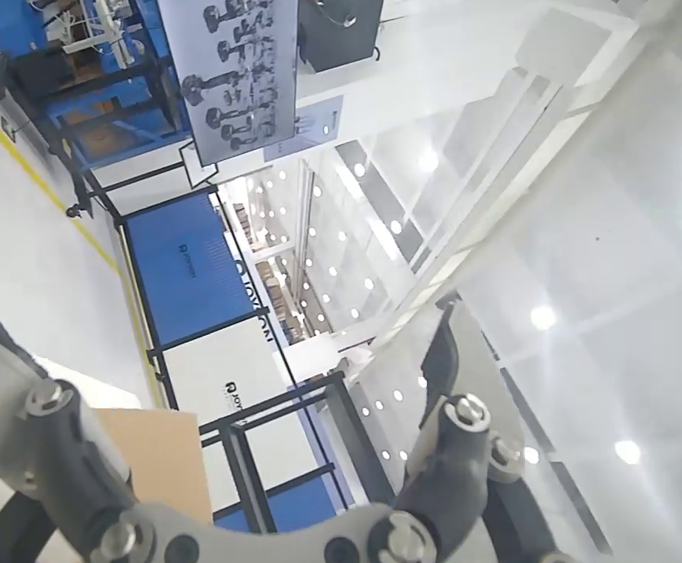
What distance separates the surface at x=293, y=494 from the camera (m)? A rough figure will do. Leave out the unit. -> 2.9
What distance separates the surface at x=63, y=35 from the camera (m)? A rough figure will do. Leave out the unit. -> 2.3
What distance separates the surface at x=582, y=67 from the camera (m)? A rough figure will do. Leave out the unit. -> 4.5
What distance separates the surface at x=592, y=49 from the camera (m)? A rough figure will do. Leave out the unit. -> 4.4
What distance separates the surface at x=131, y=148 from the camera (m)? A rough figure will do. Leave out the unit. -> 3.0
